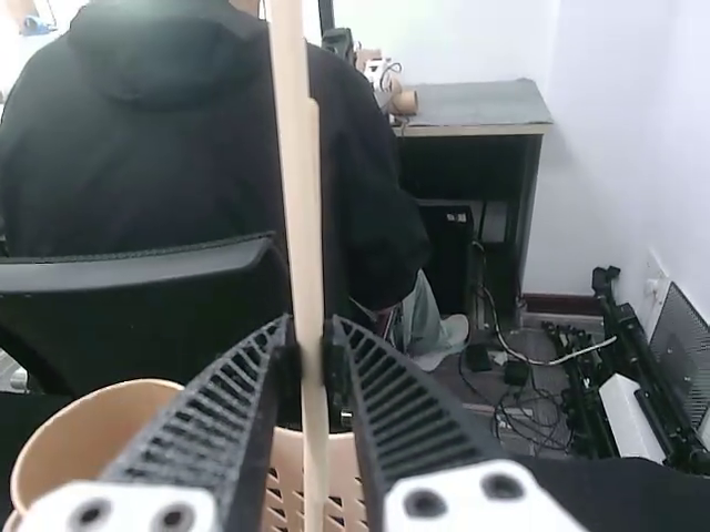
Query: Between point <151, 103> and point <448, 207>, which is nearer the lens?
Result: Point <151, 103>, it seems.
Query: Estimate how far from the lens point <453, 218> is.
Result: It's roughly 44.2in from the lens.
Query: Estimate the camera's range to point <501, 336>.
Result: I'd say 43.0in.
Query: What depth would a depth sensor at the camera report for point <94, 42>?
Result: It's roughly 17.6in from the lens.
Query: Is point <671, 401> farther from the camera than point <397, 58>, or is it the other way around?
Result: Point <397, 58>, by depth.
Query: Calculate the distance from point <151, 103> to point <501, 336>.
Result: 34.5in or so.
